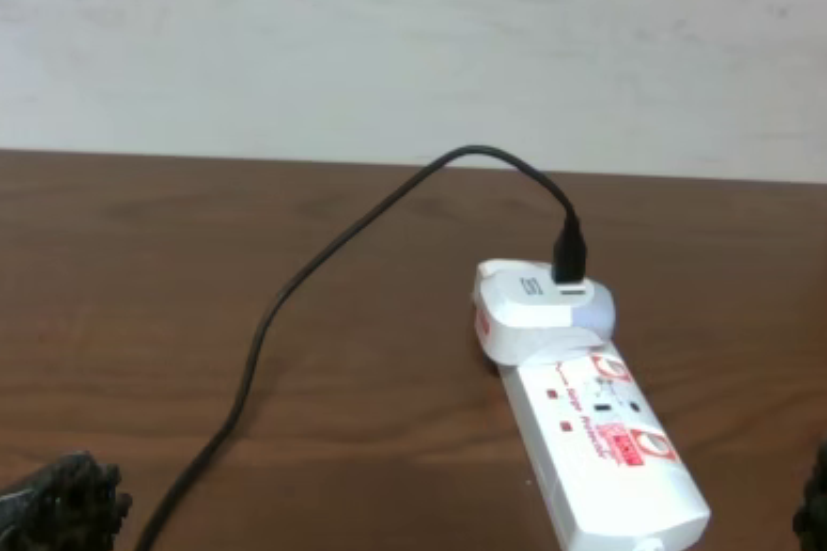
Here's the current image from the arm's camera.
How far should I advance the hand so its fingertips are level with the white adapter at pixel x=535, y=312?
23.4 cm in the pointing direction.
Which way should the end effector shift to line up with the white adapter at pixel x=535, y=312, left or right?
Right, no doubt.
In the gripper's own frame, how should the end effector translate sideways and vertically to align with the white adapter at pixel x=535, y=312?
It's 4.5 cm right and 9.5 cm down in the gripper's frame.
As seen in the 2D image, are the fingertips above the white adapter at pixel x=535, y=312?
No.
